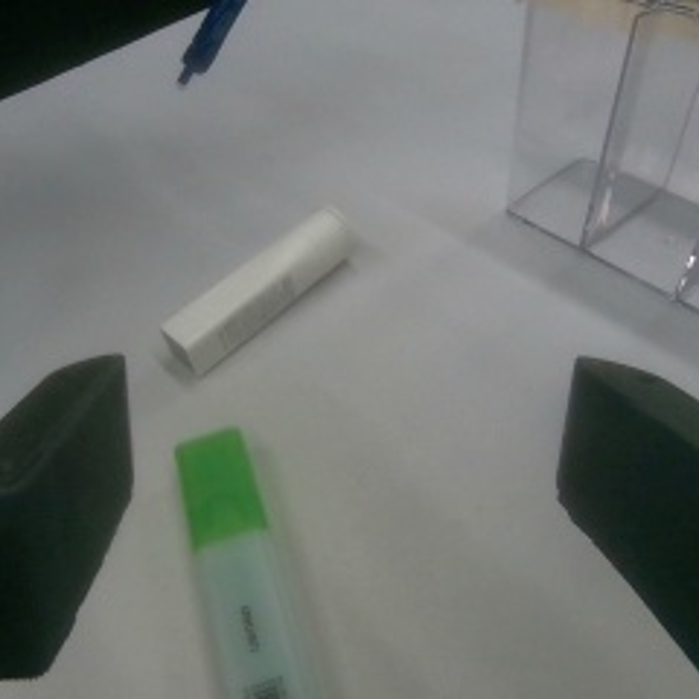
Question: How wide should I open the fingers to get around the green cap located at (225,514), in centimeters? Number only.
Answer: 2.2

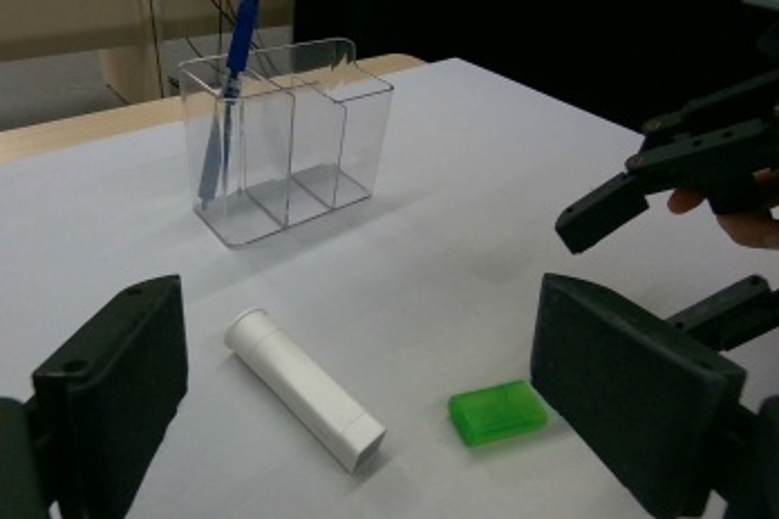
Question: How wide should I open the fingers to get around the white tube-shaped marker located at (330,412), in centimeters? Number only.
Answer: 2.2

